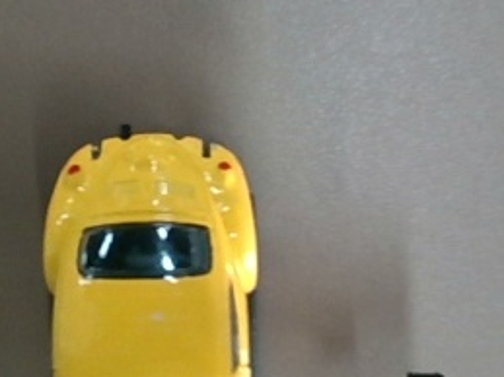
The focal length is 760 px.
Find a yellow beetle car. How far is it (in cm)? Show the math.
Location: (150, 226)
Endpoints: (53, 347), (250, 342)
Span in the image = sqrt((250 - 53)**2 + (347 - 342)**2) = 197 px
Actual span ~ 3.9 cm
Depth = focal length * actual span / span in the image = 760 * 3.9 / 197 = 15.0 cm
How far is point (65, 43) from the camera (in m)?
0.175
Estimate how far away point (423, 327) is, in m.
0.184
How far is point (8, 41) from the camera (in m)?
0.175
